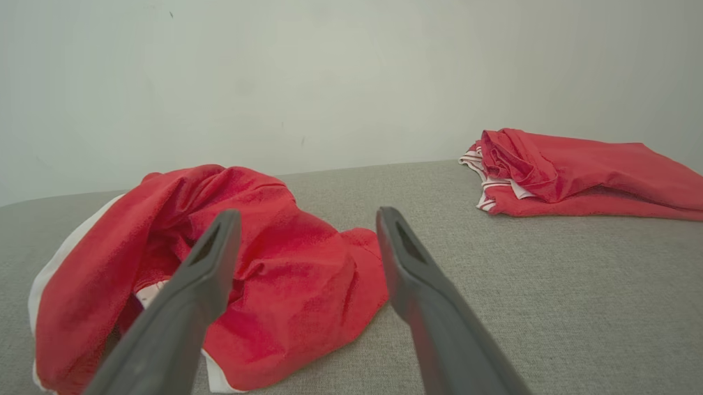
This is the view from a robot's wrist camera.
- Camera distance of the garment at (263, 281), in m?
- The depth is 0.21 meters.
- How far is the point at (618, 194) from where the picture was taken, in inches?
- The point at (618, 194) sits about 13 inches away.
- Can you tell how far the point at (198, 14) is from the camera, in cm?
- 55 centimeters from the camera.
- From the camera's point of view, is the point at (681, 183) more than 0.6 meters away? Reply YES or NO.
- NO.
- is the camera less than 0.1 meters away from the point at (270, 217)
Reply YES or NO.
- NO.
